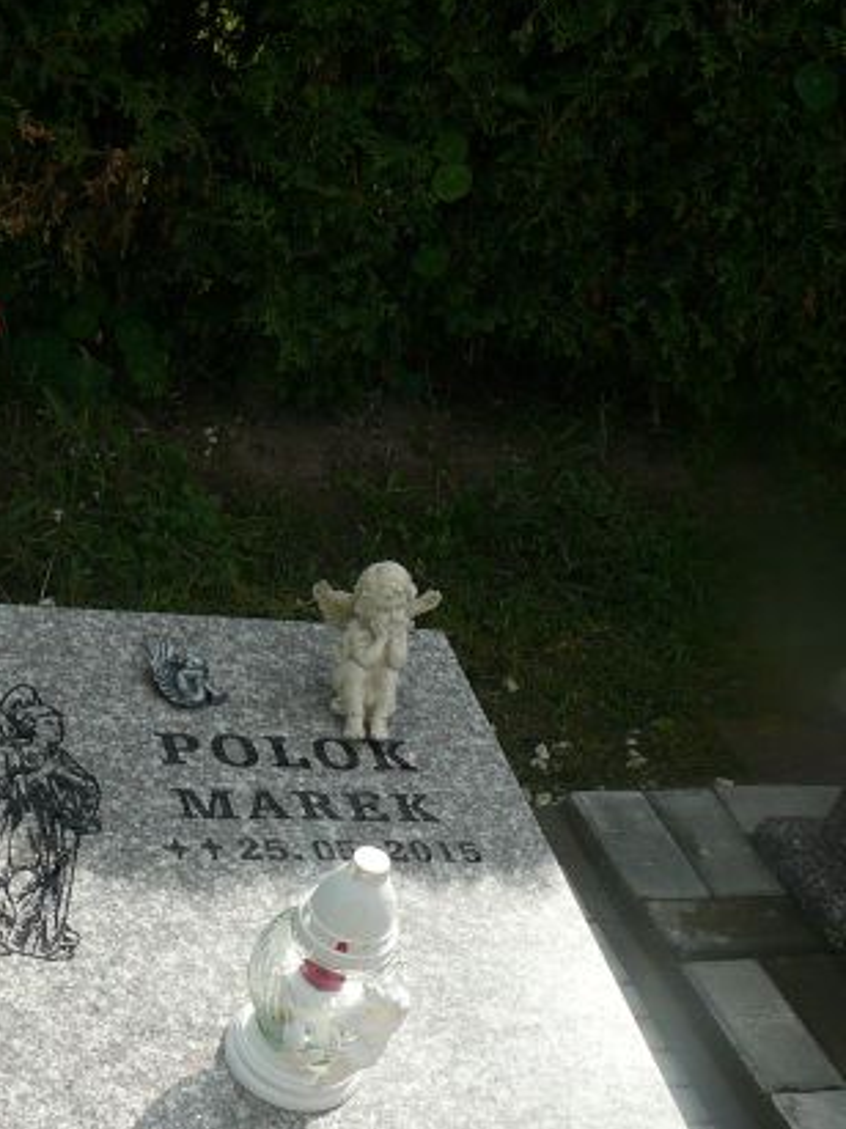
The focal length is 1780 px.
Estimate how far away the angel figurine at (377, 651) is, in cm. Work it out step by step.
Edge pixels: (376, 562), (376, 743)
True size ≈ 17.4 cm
Size in the image = 743 − 562 = 181 px
Depth = focal length × true size / size in the image = 1780 × 17.4 / 181 = 171.1 cm
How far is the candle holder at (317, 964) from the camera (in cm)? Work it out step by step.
Edge pixels: (375, 847), (285, 1110)
True size ≈ 21.0 cm
Size in the image = √((375 − 285)² + (1110 − 847)²) = 278 px
Depth = focal length × true size / size in the image = 1780 × 21.0 / 278 = 134.5 cm
